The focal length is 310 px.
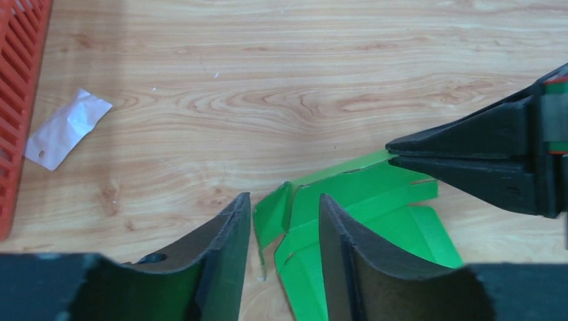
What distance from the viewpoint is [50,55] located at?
308 millimetres

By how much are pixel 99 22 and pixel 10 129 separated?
0.519ft

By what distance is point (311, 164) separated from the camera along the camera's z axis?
29.9 cm

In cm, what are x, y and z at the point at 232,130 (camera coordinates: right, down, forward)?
(-5.0, -3.0, 30.3)

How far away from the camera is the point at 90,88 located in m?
0.299

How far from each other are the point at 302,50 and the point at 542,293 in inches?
13.92

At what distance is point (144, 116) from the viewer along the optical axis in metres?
0.296

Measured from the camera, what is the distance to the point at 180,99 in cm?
30.8

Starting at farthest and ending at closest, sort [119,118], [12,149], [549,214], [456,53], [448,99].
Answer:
[456,53] > [448,99] > [119,118] > [12,149] > [549,214]

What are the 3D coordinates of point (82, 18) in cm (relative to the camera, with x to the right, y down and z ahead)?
(-21.9, -15.4, 33.2)

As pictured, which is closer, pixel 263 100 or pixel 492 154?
pixel 492 154

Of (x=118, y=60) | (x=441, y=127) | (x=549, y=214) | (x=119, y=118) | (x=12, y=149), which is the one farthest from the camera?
(x=118, y=60)

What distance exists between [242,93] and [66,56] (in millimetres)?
182

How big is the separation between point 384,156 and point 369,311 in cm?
14.3

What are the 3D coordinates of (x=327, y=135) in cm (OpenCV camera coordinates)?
(4.5, -2.5, 31.4)

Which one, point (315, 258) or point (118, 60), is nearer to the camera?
point (315, 258)

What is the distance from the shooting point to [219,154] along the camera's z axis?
290mm

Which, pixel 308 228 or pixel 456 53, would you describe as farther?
pixel 456 53

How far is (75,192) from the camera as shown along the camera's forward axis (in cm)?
25.9

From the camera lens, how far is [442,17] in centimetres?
41.5

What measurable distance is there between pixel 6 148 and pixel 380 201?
0.308 m

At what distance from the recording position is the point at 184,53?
332 millimetres

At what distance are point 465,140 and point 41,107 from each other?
34.6cm
